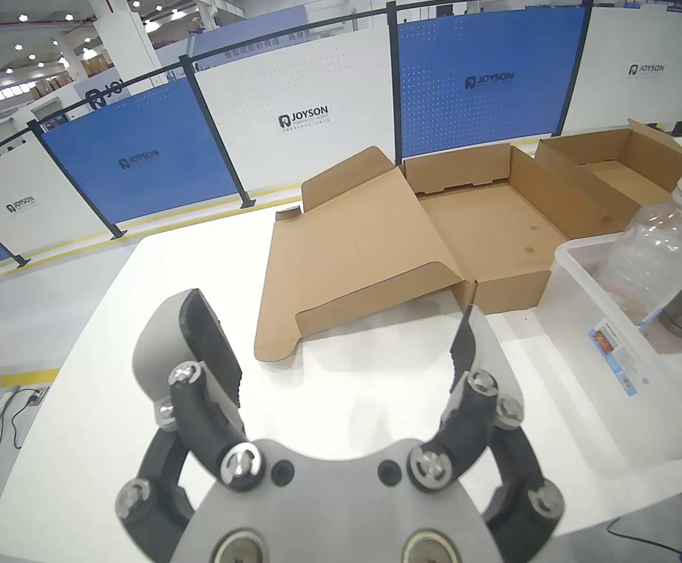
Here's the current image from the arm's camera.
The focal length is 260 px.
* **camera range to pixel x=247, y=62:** 175 cm
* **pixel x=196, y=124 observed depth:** 201 cm
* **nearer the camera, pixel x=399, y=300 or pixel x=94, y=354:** Pixel x=399, y=300
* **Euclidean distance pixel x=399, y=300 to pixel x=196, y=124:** 251 cm
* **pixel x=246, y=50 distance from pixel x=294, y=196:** 111 cm
